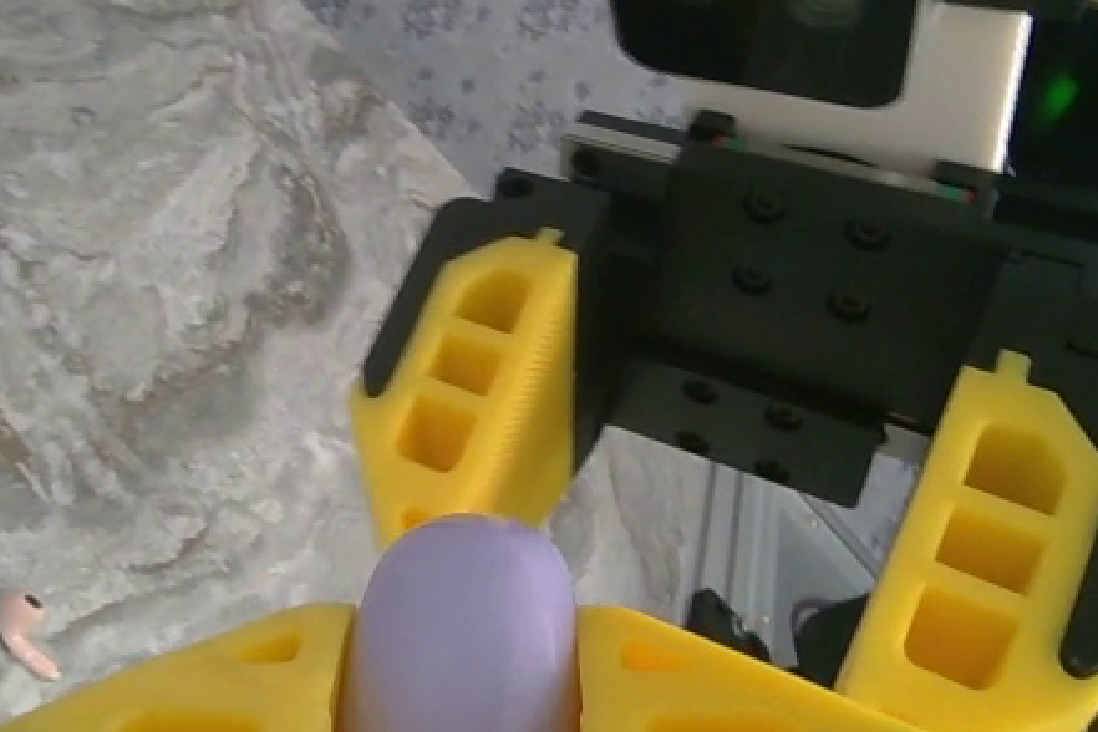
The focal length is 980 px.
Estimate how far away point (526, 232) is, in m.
0.159
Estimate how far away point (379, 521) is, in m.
0.143
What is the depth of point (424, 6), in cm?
71.6
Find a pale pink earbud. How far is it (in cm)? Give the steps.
Location: (18, 616)
Opposite edges: (14, 590), (33, 672)
Apparent size = √((33 - 14)² + (672 - 590)²) = 84 px
True size ≈ 2.8 cm
Distance = focal length × true size / apparent size = 980 × 2.8 / 84 = 32.7 cm
